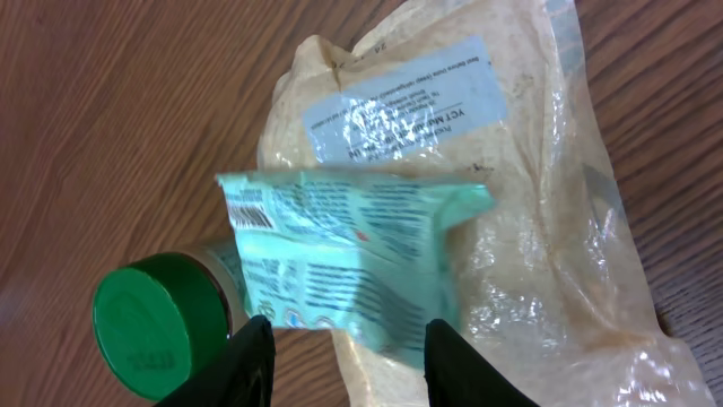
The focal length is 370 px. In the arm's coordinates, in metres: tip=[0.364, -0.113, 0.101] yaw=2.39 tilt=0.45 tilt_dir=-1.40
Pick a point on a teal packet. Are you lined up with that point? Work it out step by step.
Teal packet: pixel (340, 231)
Where the gripper would land: (403, 276)
Error right in the picture ≈ -0.024 m
Error up in the picture ≈ 0.016 m
Picture right, in the arm's axes = (cos(yaw), sin(yaw)) = (cos(2.39), sin(2.39)) = (-0.731, 0.683)
Picture up, in the arm's axes = (-sin(yaw), cos(yaw)) = (-0.683, -0.731)
Move = error right × picture right + error up × picture up = -0.024 × (-0.731, 0.683) + 0.016 × (-0.683, -0.731) = (0.007, -0.028) m
Target = tip + move = (0.364, -0.113) + (0.007, -0.028) = (0.371, -0.141) m
Length of the move = √(0.007² + (-0.028)²) = 0.029 m
Lined up (within 0.02 m)? 0.029 ≥ 0.02, so no
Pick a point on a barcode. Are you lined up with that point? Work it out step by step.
Barcode: pixel (246, 216)
Where the gripper would land: (403, 276)
Error right in the picture ≈ -0.071 m
Error up in the picture ≈ 0.017 m
Picture right, in the arm's axes = (cos(yaw), sin(yaw)) = (cos(2.39), sin(2.39)) = (-0.731, 0.683)
Picture up, in the arm's axes = (-sin(yaw), cos(yaw)) = (-0.683, -0.731)
Move = error right × picture right + error up × picture up = -0.071 × (-0.731, 0.683) + 0.017 × (-0.683, -0.731) = (0.040, -0.061) m
Target = tip + move = (0.364, -0.113) + (0.040, -0.061) = (0.404, -0.174) m
Length of the move = √(0.040² + (-0.061)²) = 0.073 m
Lined up (within 0.02 m)? 0.073 ≥ 0.02, so no
